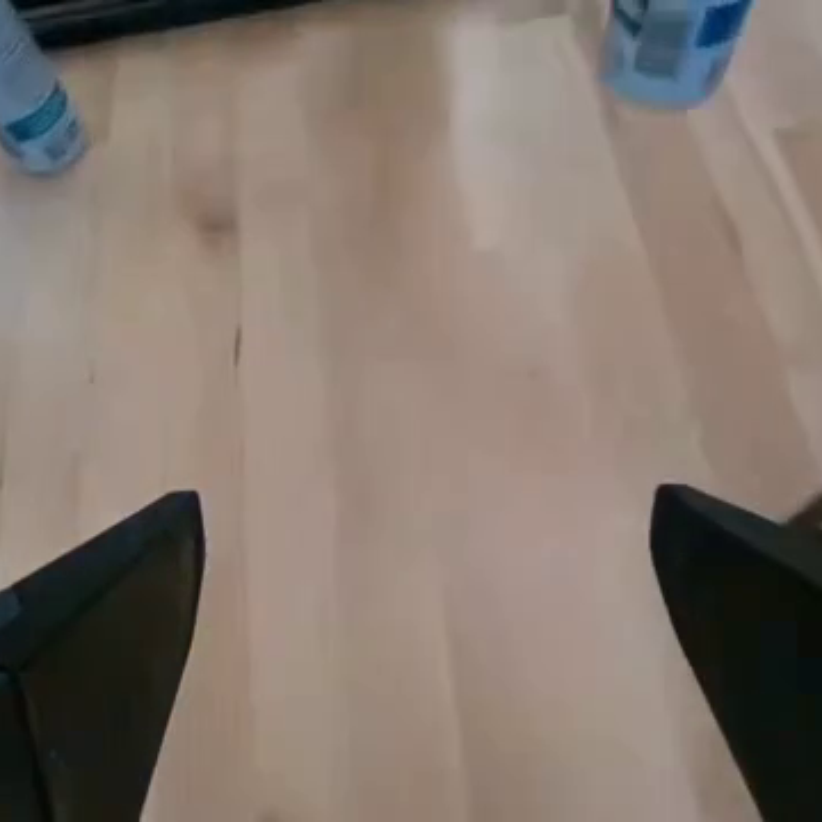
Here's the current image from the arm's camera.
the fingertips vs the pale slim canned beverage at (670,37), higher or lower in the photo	lower
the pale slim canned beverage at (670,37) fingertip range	295 millimeters
